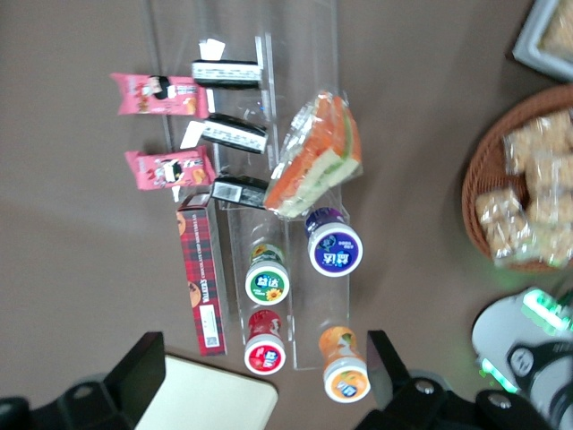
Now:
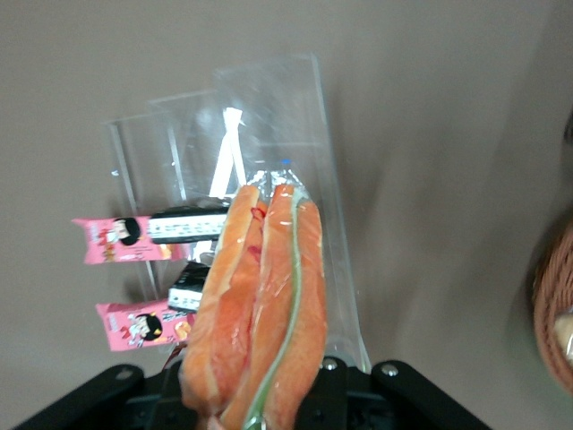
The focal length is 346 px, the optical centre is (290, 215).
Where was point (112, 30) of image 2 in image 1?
out of view
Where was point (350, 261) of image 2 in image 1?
hidden
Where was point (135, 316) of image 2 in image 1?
[161, 161]
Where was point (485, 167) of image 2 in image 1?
[445, 74]
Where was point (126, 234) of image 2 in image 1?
[159, 89]
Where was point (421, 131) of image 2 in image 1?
[400, 37]
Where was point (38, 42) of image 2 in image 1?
out of view
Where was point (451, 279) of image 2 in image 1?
[407, 164]
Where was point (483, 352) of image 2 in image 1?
[423, 224]
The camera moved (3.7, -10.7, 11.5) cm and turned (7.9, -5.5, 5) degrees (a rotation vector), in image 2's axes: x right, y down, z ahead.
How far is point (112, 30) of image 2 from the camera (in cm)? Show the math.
Same point in image 1: out of view, so can't triangulate
Estimated depth ≈ 39.7 cm
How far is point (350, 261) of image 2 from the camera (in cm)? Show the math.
Same point in image 1: hidden, so can't triangulate
Estimated depth ≈ 43.3 cm
